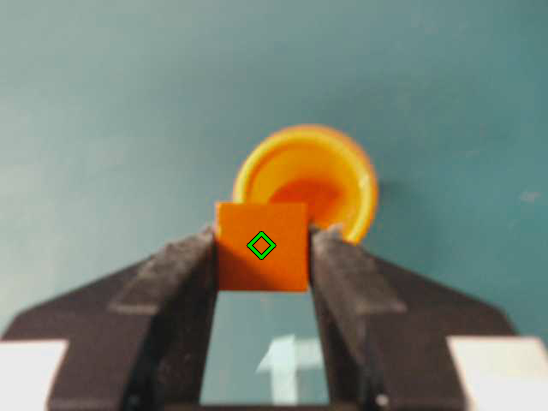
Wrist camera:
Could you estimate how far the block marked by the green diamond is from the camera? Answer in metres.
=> 0.145 m
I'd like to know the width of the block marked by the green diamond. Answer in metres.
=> 0.023 m
